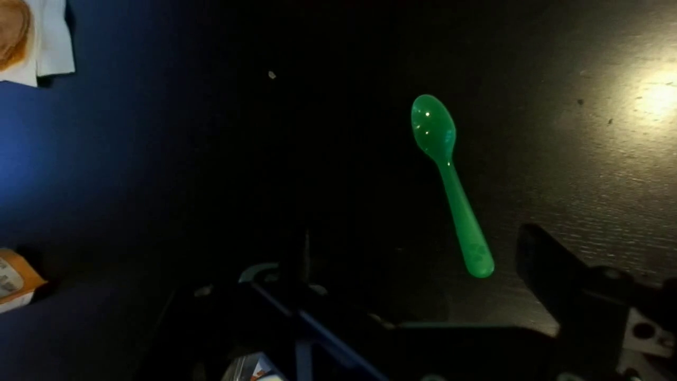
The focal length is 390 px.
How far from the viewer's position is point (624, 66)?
0.904ft

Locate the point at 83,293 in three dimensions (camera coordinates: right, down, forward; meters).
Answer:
(-0.333, 0.131, 0.504)

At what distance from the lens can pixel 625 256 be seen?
0.29 m

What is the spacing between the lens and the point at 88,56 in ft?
1.46

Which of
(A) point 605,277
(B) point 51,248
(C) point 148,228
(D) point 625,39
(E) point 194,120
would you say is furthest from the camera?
(B) point 51,248

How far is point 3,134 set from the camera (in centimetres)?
51.3

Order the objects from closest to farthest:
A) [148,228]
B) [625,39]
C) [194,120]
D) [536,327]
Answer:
[625,39] → [536,327] → [194,120] → [148,228]

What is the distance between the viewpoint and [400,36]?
325 mm

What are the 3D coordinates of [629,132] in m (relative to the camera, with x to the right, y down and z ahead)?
(0.207, -0.043, 0.279)

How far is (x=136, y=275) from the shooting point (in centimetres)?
46.6

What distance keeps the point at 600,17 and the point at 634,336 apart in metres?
0.25

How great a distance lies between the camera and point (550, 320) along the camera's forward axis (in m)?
0.31

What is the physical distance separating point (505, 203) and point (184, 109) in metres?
0.33

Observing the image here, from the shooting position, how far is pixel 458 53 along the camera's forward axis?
1.021 feet

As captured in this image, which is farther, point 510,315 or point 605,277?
point 510,315

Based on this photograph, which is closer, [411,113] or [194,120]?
[411,113]

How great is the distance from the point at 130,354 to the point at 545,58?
552 millimetres

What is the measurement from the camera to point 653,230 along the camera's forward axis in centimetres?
28.2

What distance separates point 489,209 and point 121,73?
1.346 ft

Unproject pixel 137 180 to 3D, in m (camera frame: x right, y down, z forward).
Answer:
(-0.234, -0.013, 0.447)

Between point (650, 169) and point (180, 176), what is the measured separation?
0.42m

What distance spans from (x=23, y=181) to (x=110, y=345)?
244 mm

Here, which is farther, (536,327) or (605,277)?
(536,327)
